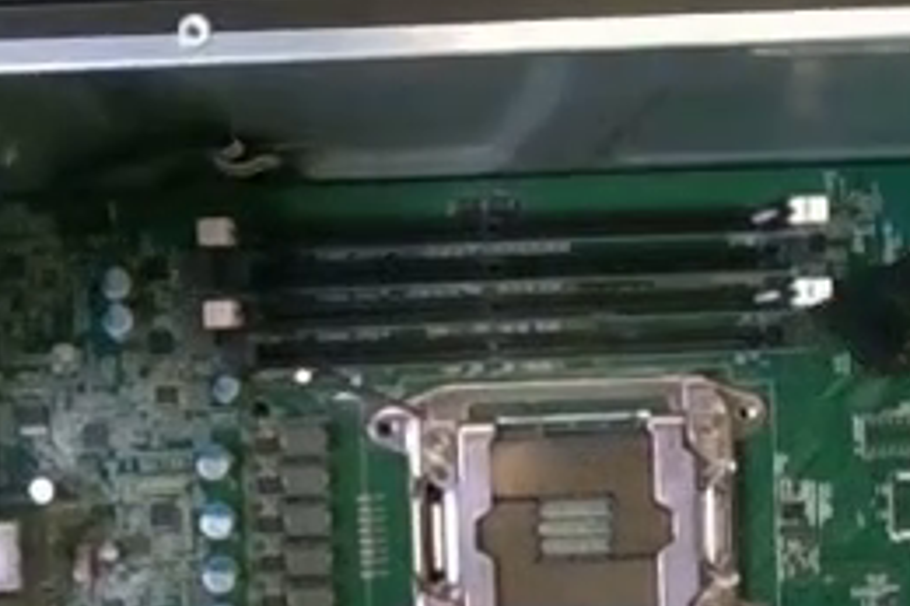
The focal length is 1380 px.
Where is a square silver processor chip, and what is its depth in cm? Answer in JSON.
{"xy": [575, 495], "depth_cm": 35.7}
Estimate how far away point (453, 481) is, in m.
0.357
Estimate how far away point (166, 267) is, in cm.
35.6
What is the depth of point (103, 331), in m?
0.358
